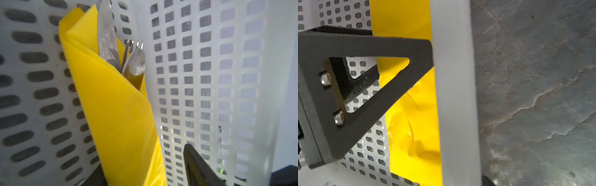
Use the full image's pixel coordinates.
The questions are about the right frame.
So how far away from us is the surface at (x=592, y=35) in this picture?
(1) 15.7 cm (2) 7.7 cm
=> 1
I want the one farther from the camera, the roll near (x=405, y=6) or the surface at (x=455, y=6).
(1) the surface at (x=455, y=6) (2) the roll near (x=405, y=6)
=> 2
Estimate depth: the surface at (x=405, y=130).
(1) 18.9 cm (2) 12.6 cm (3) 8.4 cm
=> 1
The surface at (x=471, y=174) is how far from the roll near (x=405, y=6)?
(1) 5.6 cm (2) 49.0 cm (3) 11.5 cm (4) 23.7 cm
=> 3
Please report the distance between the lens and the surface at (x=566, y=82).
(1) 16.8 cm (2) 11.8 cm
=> 1
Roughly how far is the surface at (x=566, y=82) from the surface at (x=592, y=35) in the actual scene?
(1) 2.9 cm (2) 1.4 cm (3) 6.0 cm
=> 1
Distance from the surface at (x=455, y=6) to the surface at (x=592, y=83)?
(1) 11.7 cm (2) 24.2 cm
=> 1
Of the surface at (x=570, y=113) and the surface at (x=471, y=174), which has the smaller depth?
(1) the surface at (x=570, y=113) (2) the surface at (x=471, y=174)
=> 2
